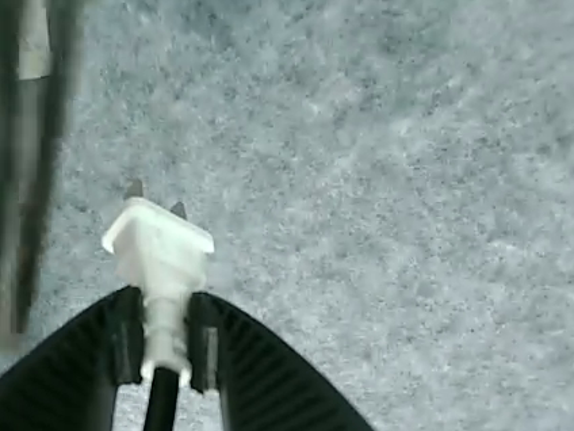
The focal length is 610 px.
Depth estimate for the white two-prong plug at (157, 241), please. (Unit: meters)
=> 0.136
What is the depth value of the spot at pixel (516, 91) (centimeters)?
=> 18.2
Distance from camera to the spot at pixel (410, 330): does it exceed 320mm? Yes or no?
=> no
